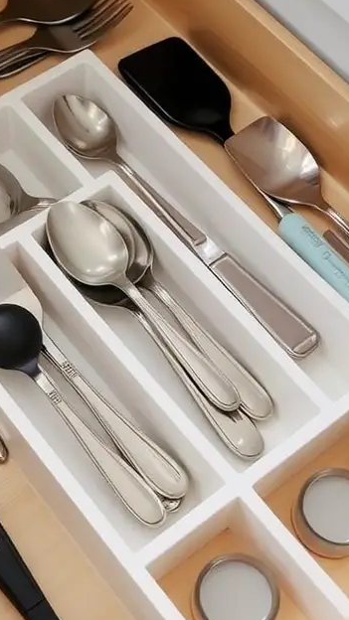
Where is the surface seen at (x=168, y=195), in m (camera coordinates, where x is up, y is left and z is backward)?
(0.09, 0.01, -0.81)

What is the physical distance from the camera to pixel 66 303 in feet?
2.34

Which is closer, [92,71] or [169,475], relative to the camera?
[169,475]

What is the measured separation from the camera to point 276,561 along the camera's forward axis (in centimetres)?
65

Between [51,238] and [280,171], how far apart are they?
0.19 meters

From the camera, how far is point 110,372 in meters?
0.71

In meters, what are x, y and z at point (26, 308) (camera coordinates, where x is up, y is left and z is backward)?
(0.00, 0.11, -0.71)

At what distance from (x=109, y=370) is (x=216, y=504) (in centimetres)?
13

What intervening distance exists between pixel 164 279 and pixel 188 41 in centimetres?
24

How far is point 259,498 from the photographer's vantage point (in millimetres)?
648

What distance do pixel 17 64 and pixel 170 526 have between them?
42 centimetres

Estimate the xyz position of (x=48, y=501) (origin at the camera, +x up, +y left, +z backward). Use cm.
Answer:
(-13, 9, -67)

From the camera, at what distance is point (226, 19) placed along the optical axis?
81cm

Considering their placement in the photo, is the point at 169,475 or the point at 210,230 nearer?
the point at 169,475

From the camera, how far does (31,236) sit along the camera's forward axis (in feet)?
2.41

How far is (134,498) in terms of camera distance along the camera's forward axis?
2.15ft

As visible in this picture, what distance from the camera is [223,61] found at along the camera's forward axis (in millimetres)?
847

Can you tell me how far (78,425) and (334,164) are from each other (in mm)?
303

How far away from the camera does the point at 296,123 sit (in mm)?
810

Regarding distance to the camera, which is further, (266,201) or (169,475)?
(266,201)

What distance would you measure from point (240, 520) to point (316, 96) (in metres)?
0.33
